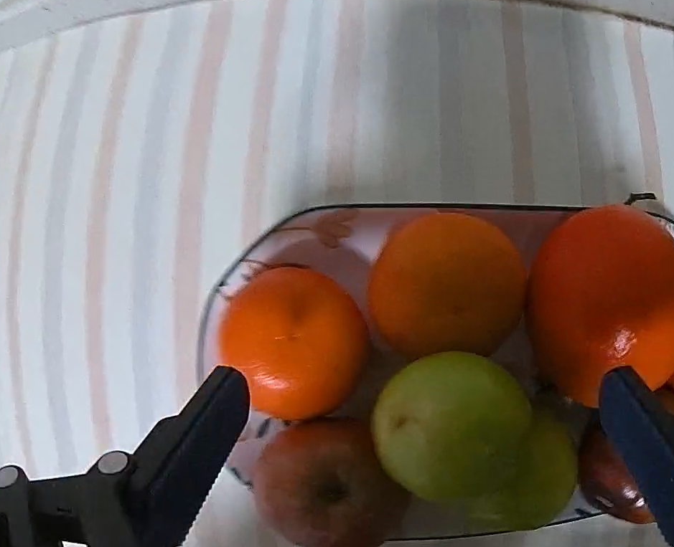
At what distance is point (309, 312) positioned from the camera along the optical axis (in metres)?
0.165

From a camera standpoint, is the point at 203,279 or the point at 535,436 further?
the point at 203,279

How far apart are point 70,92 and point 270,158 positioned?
16.1 centimetres

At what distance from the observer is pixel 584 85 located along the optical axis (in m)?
0.208

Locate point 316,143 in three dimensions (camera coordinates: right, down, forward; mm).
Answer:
(-12, -67, 222)

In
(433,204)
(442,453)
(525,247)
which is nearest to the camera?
(442,453)

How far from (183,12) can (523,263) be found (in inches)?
9.79

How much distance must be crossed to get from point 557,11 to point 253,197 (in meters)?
0.214

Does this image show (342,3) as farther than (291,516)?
Yes

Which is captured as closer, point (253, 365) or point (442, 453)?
point (442, 453)

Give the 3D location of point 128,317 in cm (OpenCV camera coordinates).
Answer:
(-11.9, 2.6, 22.9)

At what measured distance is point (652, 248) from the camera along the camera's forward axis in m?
0.131

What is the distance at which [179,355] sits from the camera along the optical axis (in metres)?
0.226

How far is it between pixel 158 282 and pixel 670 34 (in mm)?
360

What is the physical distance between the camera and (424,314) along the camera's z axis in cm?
15.7

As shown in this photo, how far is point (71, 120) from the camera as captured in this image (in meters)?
0.239

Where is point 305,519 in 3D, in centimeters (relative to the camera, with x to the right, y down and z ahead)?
(-1.5, 9.0, 14.5)

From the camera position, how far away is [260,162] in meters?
0.225

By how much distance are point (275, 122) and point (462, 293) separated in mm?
138

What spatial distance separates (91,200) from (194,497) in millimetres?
211

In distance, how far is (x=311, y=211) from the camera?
0.633ft

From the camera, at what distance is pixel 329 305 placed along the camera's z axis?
16.8cm

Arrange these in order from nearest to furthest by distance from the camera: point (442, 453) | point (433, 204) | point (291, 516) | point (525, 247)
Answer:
1. point (442, 453)
2. point (291, 516)
3. point (525, 247)
4. point (433, 204)
